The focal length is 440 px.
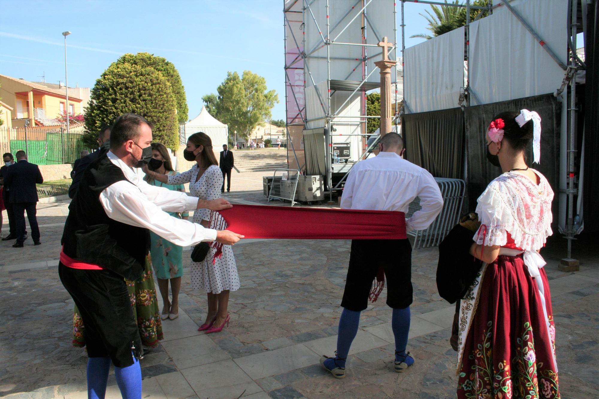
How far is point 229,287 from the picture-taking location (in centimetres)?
409

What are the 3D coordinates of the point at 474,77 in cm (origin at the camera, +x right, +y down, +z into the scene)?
(303, -211, 754)

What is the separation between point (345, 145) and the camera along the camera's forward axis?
1320cm

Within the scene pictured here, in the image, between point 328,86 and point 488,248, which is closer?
point 488,248

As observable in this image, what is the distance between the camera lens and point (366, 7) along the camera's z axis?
44.5 feet

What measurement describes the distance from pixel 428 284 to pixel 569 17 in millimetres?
3990

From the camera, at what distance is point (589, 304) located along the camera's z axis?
462 cm

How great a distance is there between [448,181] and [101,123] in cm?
2032

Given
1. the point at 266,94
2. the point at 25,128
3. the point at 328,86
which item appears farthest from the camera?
the point at 266,94

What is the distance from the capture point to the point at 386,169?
3168 millimetres

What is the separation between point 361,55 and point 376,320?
459 inches

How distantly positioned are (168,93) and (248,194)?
12.7 meters

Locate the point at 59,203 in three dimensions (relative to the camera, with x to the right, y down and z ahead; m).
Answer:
(-8.47, 0.14, 15.41)

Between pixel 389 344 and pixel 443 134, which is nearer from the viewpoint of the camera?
pixel 389 344

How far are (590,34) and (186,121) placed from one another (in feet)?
135

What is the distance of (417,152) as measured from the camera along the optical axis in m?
9.01

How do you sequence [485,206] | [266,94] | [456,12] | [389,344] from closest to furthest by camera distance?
[485,206]
[389,344]
[456,12]
[266,94]

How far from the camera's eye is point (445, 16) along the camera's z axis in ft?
80.3

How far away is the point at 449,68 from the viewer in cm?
806

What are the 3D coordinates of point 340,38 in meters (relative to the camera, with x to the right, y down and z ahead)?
(1.33, -5.17, 14.02)

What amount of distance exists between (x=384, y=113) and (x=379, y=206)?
615cm

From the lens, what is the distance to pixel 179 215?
4555mm

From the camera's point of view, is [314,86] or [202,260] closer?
[202,260]
